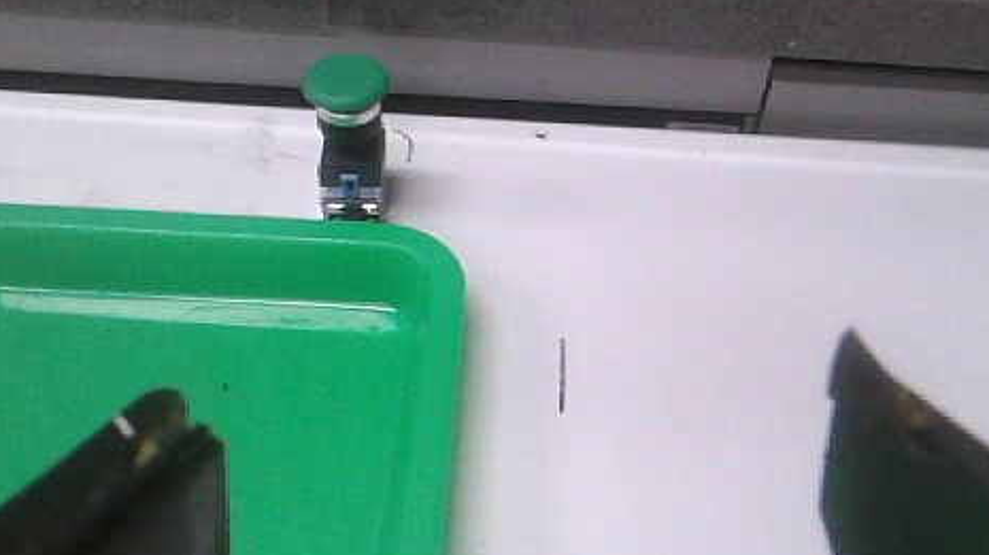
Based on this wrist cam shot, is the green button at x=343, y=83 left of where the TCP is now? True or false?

true

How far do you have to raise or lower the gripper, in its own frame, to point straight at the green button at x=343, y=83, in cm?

down: 5

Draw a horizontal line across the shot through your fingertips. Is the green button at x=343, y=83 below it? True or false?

false

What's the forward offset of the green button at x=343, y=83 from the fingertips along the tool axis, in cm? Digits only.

34

